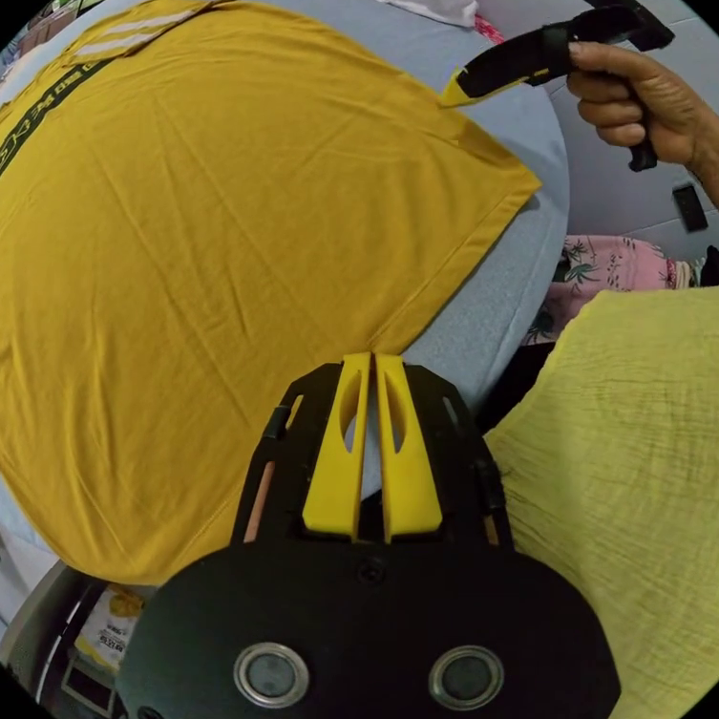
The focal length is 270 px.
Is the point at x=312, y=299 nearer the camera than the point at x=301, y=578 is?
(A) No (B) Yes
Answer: A
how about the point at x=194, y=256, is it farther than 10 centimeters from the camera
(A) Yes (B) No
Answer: A
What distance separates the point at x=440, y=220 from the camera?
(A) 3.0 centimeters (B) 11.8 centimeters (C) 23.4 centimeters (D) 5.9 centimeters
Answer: C
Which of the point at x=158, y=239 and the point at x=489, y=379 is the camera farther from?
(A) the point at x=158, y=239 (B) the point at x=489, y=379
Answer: B
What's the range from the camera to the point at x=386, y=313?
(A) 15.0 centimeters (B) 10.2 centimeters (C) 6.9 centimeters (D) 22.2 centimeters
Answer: D
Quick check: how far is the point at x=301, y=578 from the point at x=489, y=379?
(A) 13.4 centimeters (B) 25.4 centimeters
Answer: B
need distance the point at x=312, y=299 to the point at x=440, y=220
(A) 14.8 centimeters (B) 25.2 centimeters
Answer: A
